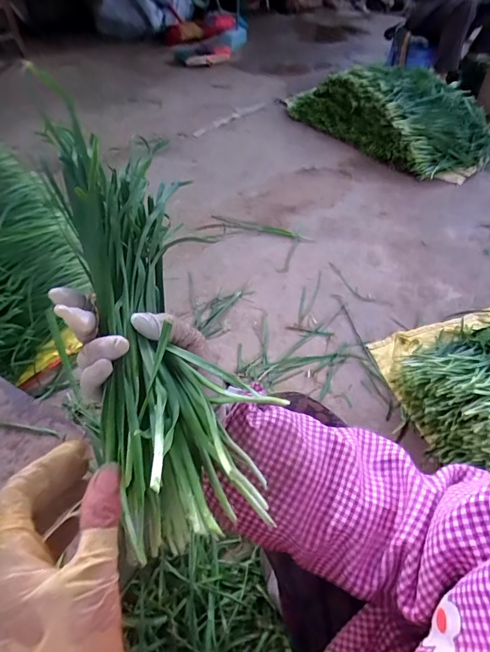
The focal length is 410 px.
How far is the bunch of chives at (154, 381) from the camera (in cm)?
29.2
